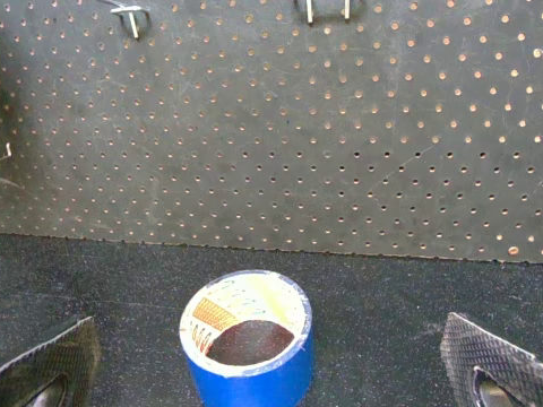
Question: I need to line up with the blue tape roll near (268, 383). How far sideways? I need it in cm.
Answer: left 0.3 centimeters

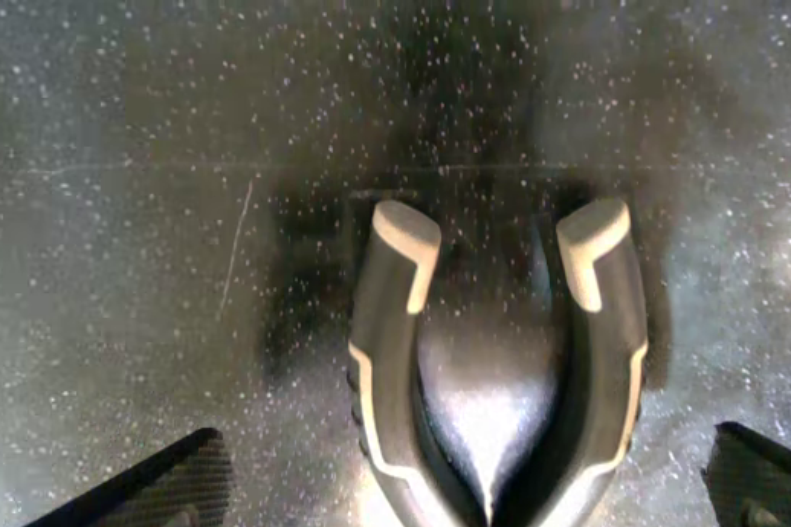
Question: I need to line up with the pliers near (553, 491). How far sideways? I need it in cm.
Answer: right 2.0 centimeters

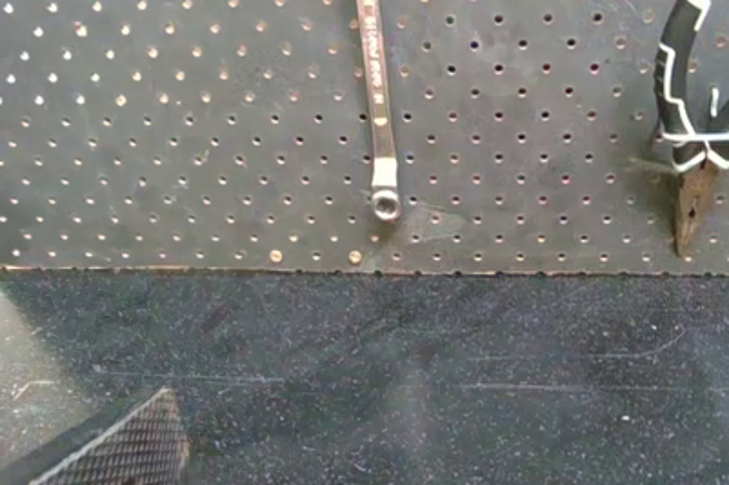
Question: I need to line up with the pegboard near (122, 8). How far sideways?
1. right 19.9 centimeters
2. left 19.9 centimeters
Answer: 2

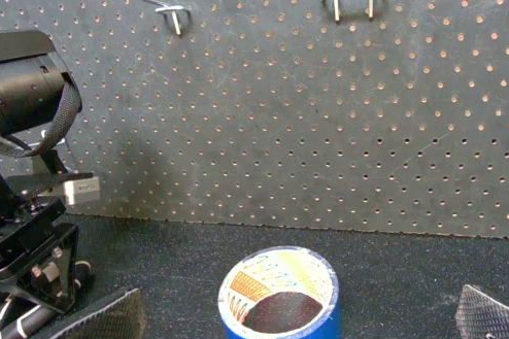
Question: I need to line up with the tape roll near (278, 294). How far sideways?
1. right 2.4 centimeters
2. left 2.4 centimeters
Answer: 2

